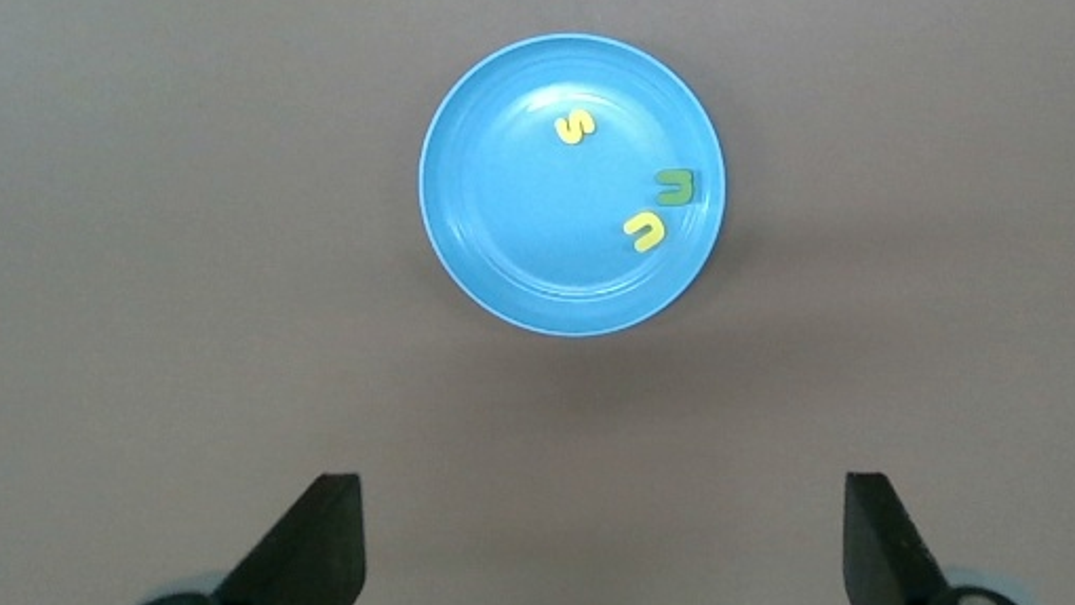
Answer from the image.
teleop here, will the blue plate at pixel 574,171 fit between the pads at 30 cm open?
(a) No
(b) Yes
b
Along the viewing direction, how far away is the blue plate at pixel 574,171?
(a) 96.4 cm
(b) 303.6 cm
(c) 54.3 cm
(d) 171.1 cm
c
